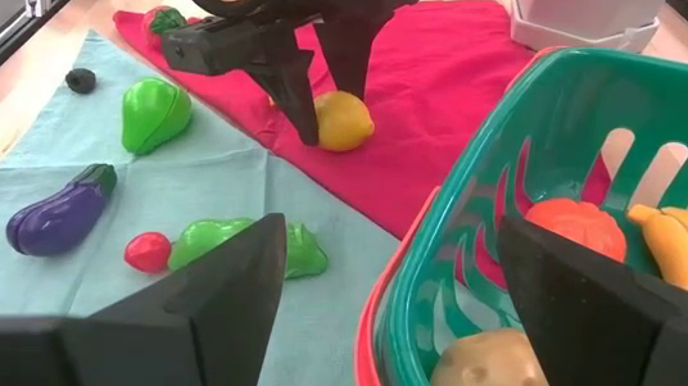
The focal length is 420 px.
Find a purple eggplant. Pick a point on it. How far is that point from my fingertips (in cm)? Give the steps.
Where the fingertips would meet: pixel (390, 246), depth: about 10.9 cm
Purple eggplant: pixel (50, 226), depth: about 25.0 cm
Ahead = object depth - fingertip depth = 25.0 - 10.9 = 14.1 cm
Right of the fingertips: about -19.2 cm
Down from the fingertips: about 1.2 cm
Straight-line distance = sqrt(ahead^2 + right^2 + down^2) = sqrt(14.1^2 + (-19.2)^2 + 1.2^2) = 23.9 cm
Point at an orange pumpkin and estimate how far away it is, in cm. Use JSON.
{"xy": [573, 218], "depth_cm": 22.1}
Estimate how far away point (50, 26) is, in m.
0.51
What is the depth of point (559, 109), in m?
0.24
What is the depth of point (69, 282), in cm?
25.2
